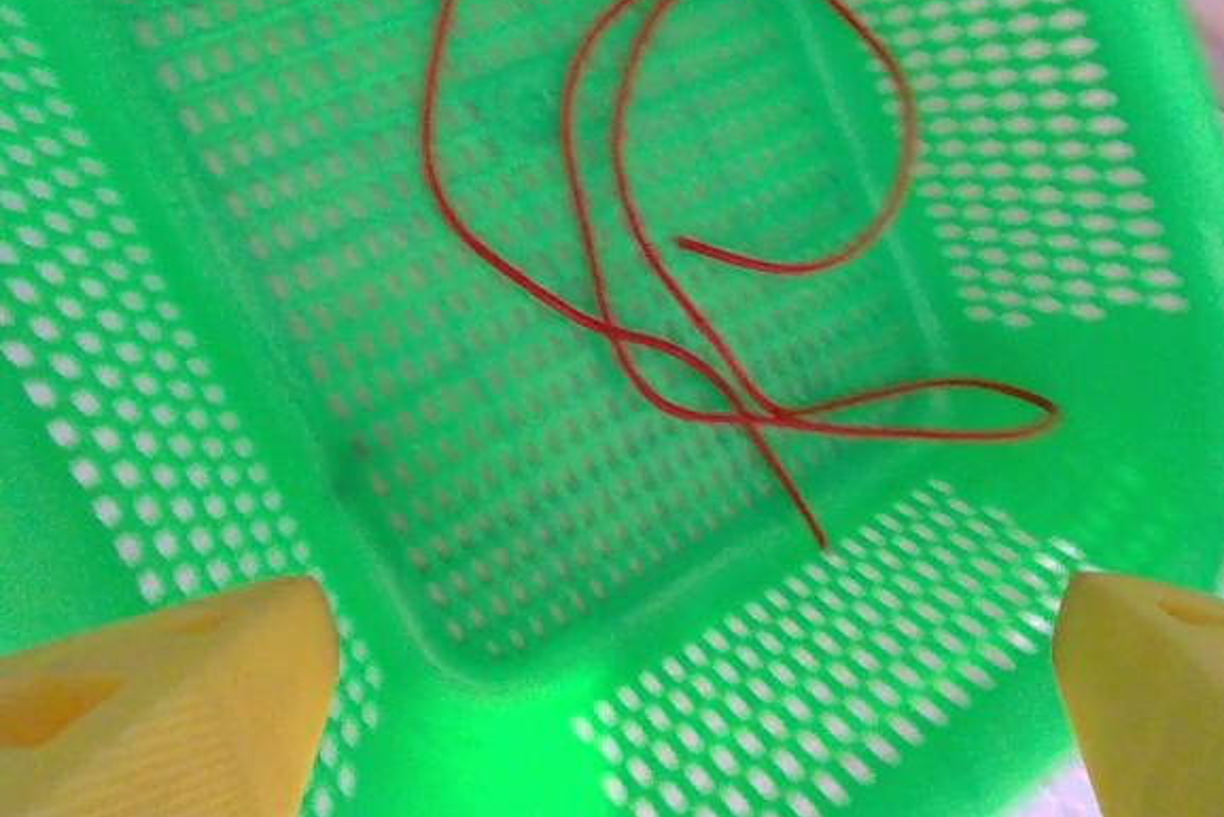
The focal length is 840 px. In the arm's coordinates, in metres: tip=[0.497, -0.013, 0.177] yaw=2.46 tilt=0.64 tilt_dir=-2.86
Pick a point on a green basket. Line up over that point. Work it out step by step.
Green basket: at (172, 228)
Where the gripper would land: (486, 470)
Gap right in the picture ≈ -0.077 m
Gap up in the picture ≈ 0.063 m
Picture right, in the arm's axes = (cos(yaw), sin(yaw)) = (cos(2.46), sin(2.46)) = (-0.777, 0.630)
Picture up, in the arm's axes = (-sin(yaw), cos(yaw)) = (-0.630, -0.777)
Move = gap right × picture right + gap up × picture up = -0.077 × (-0.777, 0.630) + 0.063 × (-0.630, -0.777) = (0.020, -0.097) m
New position = tip + move = (0.497, -0.013) + (0.020, -0.097) = (0.517, -0.110) m
Distance to move = √(0.020² + (-0.097)²) = 0.099 m
Lined up before moving (within 0.02 m)? 0.099 ≥ 0.02, so no
